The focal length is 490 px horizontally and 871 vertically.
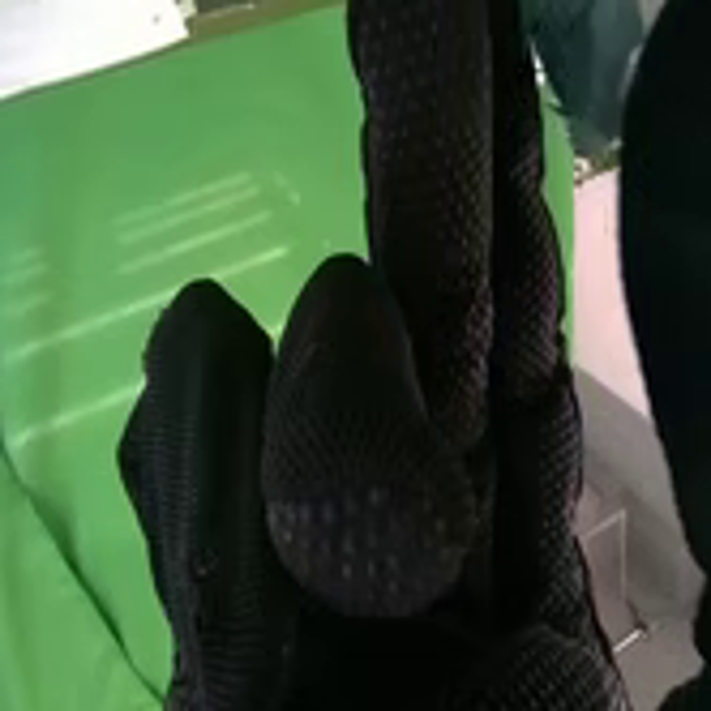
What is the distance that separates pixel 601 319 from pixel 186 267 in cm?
275.5

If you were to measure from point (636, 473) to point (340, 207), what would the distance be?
278.6 centimetres

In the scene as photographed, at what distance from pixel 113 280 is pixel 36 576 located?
50.7 centimetres

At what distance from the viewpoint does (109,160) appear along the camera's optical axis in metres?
1.16

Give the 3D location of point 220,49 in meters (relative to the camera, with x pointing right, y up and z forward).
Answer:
(-0.320, 0.410, 1.152)

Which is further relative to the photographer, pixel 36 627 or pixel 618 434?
pixel 618 434

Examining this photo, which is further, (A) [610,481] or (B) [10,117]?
(A) [610,481]

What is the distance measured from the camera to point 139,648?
1442 millimetres

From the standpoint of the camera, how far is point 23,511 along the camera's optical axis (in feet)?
4.18

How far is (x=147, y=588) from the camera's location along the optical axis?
1.42m

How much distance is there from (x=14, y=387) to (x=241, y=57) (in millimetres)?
724

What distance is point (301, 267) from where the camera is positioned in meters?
1.30

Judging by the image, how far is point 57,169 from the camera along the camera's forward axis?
3.761 ft

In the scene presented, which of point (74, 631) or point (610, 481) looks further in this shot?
point (610, 481)

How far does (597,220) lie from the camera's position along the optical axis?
2912 mm

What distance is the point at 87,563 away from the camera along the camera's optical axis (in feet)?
4.43

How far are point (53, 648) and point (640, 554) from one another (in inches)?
131.23

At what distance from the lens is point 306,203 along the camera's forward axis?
1270 millimetres

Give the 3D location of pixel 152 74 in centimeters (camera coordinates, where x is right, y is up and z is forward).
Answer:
(-47.4, 36.9, 113.6)

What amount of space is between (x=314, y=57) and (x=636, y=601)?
313.9cm

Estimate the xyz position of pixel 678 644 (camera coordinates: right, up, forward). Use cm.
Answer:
(212.4, -106.9, 309.5)
